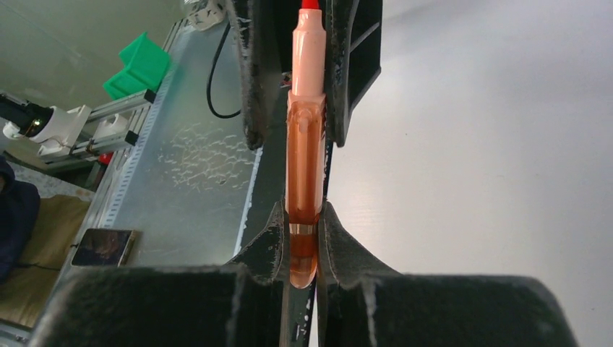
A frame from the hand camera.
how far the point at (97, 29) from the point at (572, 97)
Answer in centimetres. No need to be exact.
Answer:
188
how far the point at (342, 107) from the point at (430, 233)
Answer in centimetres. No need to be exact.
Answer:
26
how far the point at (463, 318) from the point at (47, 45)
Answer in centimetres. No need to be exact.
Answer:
208
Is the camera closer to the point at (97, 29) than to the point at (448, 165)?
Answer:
nope
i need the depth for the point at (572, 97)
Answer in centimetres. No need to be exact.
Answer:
32
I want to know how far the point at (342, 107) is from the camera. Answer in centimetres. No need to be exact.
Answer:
11
